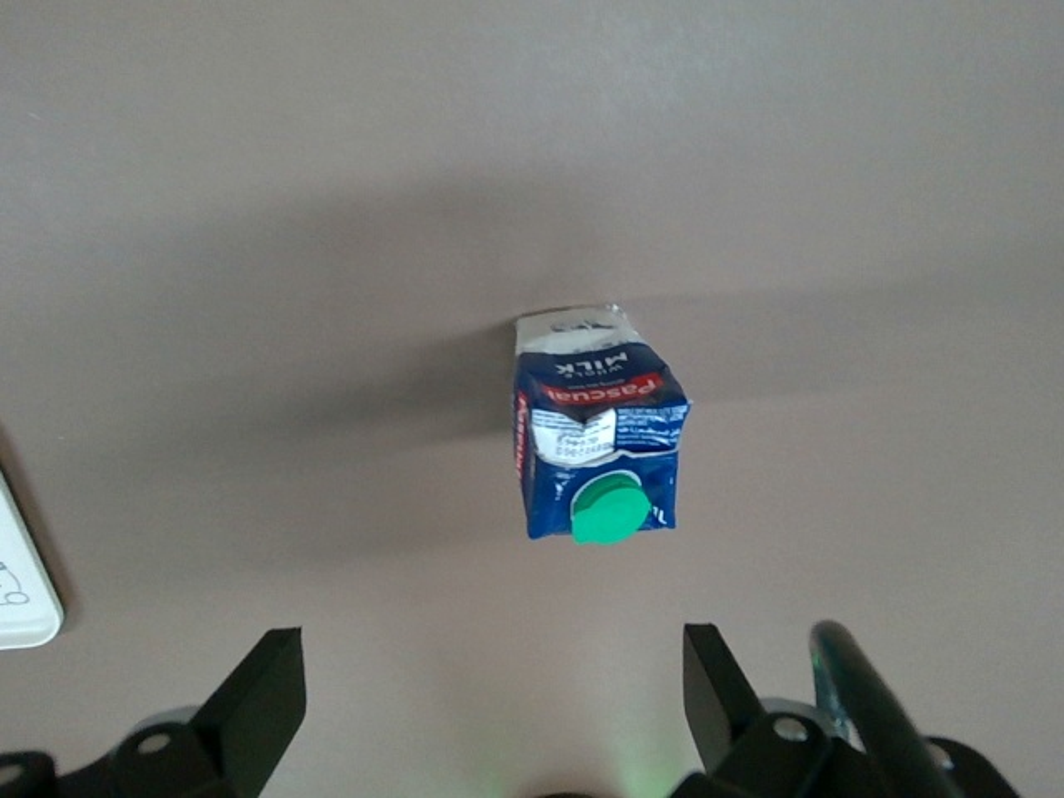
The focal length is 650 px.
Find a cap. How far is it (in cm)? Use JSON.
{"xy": [605, 511], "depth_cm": 26.5}
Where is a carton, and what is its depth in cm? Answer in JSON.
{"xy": [596, 446], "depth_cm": 25.7}
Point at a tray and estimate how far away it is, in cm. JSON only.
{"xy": [22, 582], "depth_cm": 52.3}
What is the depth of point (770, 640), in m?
0.56
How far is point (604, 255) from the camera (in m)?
0.43
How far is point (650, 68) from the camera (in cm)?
38.5
